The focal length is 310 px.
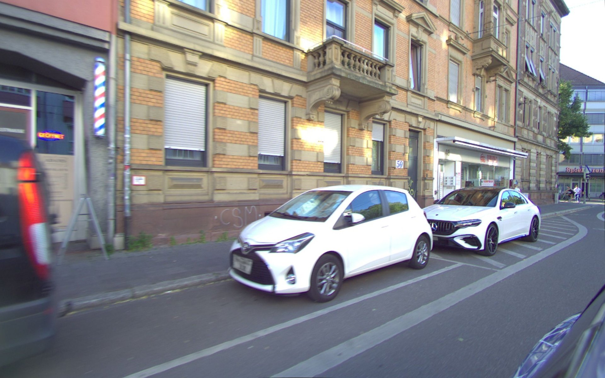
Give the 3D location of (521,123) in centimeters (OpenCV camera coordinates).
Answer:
(1545, -416, 2164)

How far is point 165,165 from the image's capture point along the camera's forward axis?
22.7 ft

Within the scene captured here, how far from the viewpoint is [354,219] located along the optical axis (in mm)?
4463

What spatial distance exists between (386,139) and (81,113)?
9964mm

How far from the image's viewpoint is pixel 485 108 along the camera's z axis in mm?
17852

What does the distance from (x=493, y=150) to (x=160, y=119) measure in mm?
18721

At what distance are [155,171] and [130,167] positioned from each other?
1.65ft

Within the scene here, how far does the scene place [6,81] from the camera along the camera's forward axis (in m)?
5.99

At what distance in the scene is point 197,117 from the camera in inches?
302

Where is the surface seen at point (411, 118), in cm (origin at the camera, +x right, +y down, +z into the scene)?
(469, -266, 1304)

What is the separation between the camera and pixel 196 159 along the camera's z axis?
25.4ft

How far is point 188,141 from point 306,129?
139 inches

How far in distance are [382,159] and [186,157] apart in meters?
7.69

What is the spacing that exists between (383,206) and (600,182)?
60917 mm

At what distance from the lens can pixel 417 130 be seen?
45.8 ft

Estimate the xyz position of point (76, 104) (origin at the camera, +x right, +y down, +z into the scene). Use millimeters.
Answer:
(-4649, -1641, 6557)

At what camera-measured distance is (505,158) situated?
1992 centimetres

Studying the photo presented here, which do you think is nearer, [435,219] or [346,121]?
[435,219]

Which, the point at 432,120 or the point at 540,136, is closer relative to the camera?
the point at 432,120

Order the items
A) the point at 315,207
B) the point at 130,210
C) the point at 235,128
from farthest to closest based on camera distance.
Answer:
the point at 235,128 → the point at 130,210 → the point at 315,207

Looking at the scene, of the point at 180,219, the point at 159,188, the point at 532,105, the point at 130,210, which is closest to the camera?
the point at 130,210

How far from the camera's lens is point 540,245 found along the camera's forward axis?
7899 mm
